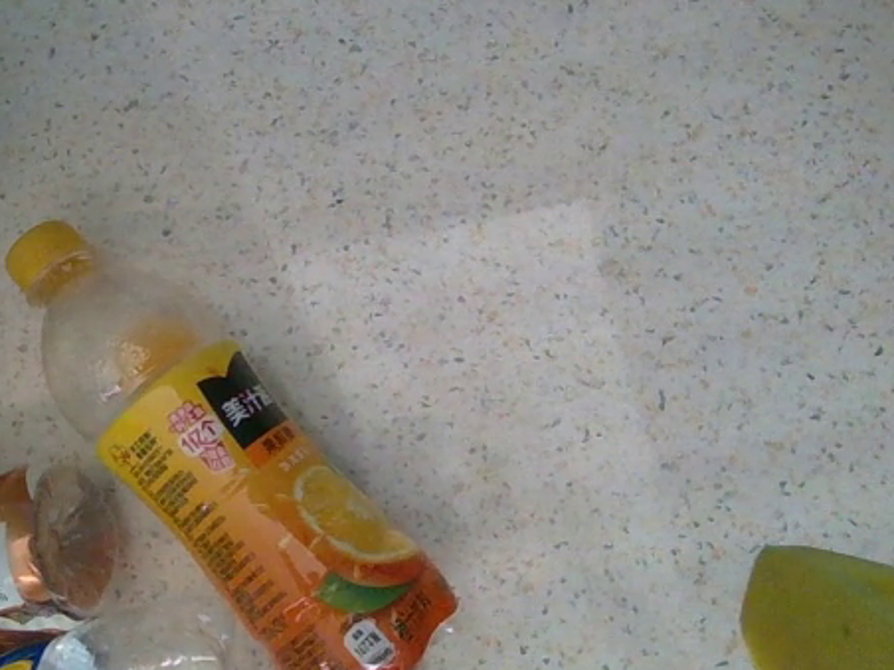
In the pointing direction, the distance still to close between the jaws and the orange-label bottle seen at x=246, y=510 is 12.5cm.
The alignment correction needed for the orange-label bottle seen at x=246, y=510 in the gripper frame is 3.4cm left and 9.9cm down.
